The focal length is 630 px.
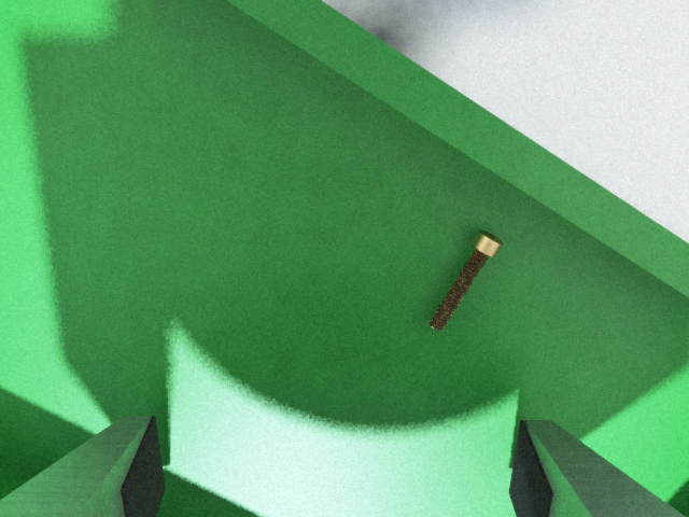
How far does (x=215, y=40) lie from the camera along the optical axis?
100 mm

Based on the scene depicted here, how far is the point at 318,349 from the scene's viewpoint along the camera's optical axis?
0.384ft

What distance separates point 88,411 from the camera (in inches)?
4.77

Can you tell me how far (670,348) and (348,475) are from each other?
66 mm

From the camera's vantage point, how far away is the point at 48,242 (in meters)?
0.111

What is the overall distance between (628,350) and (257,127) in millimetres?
79

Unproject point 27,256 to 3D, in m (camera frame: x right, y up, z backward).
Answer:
(-0.056, 0.000, -0.111)

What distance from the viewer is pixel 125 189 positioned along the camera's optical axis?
0.108m

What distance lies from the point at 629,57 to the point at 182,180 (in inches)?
3.04

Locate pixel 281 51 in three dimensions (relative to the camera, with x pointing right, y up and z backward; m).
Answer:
(-0.010, 0.033, -0.101)

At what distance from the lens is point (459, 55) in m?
0.104

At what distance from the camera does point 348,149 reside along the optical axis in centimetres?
10.6

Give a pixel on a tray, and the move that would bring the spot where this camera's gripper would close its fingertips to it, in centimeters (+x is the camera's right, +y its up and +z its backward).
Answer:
(310, 269), offset (-0.5, 3.5, 0.7)

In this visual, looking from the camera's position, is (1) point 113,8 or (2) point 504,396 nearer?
(1) point 113,8

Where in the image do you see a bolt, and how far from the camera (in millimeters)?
(466,277), 109 millimeters

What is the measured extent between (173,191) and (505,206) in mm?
57

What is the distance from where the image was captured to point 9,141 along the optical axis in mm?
105
